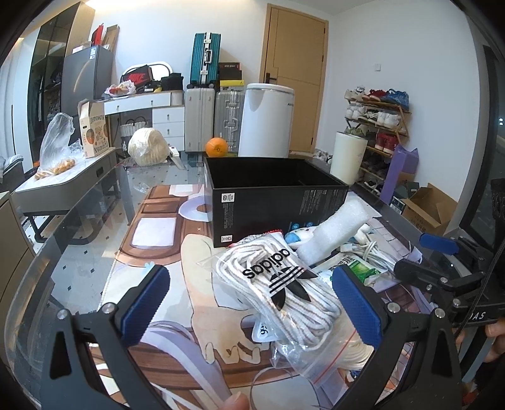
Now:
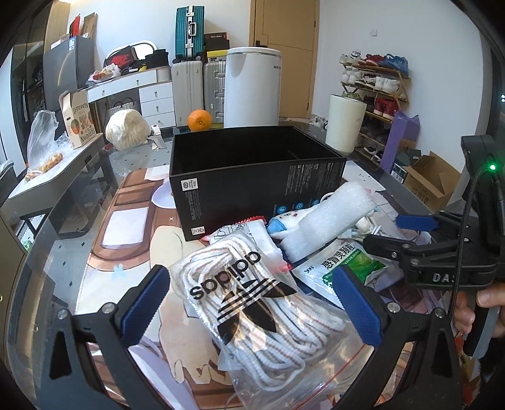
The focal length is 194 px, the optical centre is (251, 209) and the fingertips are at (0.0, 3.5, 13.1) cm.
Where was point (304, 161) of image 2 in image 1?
[316, 187]
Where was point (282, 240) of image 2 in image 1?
[297, 249]
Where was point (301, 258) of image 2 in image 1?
[312, 263]
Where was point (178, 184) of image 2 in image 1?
[219, 196]
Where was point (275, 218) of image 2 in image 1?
[291, 232]
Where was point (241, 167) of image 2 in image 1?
[267, 188]
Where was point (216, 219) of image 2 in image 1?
[243, 230]
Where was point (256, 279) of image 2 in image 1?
[290, 267]
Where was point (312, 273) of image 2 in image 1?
[321, 275]
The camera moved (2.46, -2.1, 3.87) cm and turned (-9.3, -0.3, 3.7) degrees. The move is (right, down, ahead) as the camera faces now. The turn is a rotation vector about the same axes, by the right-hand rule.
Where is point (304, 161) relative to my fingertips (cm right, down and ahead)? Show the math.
In image 1: (316, 187)
Lens distortion: small
Corrected for the turn = (316, 187) rotated by (9.3, 0.3, -3.7) degrees = (317, 150)
Disparity in x = 317 − 304 = 13 px
Pixels from centre = 317 − 251 = 66 px
Depth = (focal length × move right − pixels from centre × move ahead) / disparity = (194 × 2.46 − 66 × 3.87) / 13 = (477.24 − 255.42) / 13 = 221.82 / 13 = 17.1 cm
Right of the camera ≈ 4.9 cm
Down from the camera ≈ -4.4 cm
From the fingertips = (right, down, depth) − fingertips = (4.9, -4.4, 17.1) − (0.0, 3.5, 13.1) = (4.9, -7.9, 4.0) cm
Is that point where the fingertips would close? no
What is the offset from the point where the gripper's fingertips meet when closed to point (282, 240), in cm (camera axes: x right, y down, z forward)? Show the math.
In image 1: (297, 249)
Lens distortion: small
Corrected for the turn = (297, 249) rotated by (9.3, 0.3, -3.7) degrees = (299, 214)
Disparity in y = 214 − 240 = -26 px
Pixels from centre = 214 − 209 = 5 px
Depth = (focal length × move down − pixels from centre × move ahead) / disparity = (194 × (-2.1) − 5 × 3.87) / (-26) = (-407.4 − 19.35) / (-26) = -426.75 / (-26) = 16.4 cm
Right of the camera = (x − centre x) × depth / focal length = (282 − 251) × 16.4 / 194 = 2.6 cm
Down from the camera = (y − centre y) × depth / focal length = (240 − 209) × 16.4 / 194 = 2.6 cm
From the fingertips = (right, down, depth) − fingertips = (2.6, 2.6, 16.4) − (0.0, 3.5, 13.1) = (2.6, -0.9, 3.3) cm
Is that point where the fingertips would close? no
